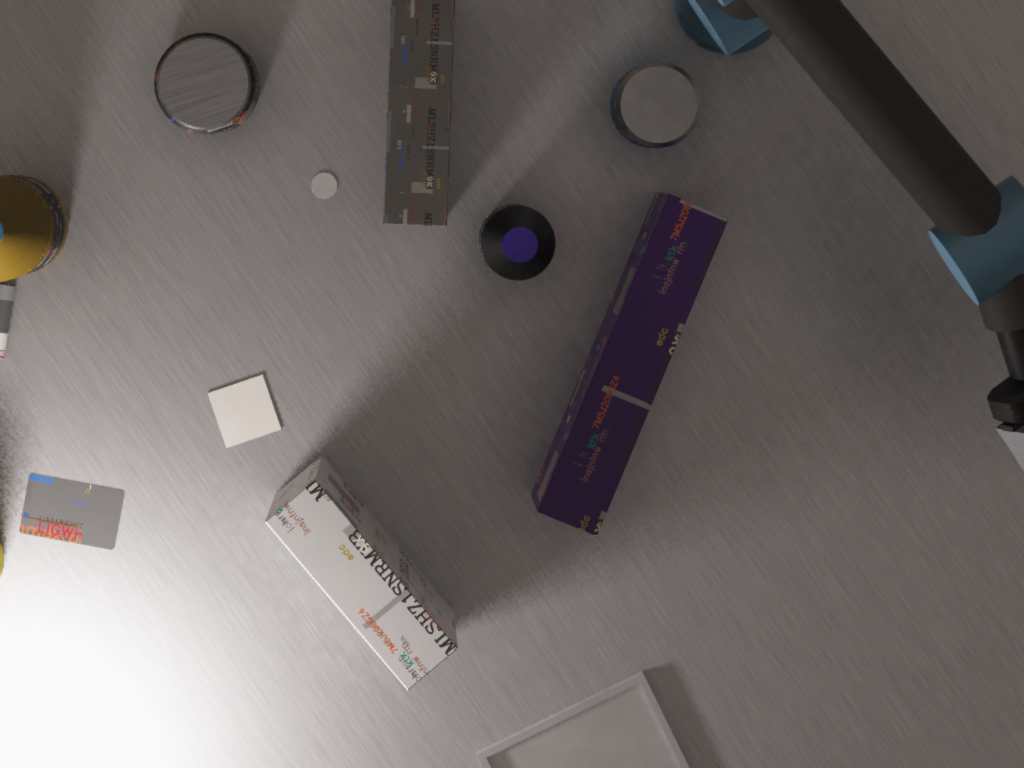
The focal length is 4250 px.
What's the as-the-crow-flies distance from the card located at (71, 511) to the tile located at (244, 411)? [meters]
0.18 m
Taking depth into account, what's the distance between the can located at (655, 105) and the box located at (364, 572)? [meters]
0.49 m
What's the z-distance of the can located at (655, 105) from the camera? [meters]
3.66 m
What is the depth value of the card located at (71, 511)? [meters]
3.77 m
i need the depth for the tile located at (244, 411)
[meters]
3.77 m
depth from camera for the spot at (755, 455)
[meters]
3.79 m
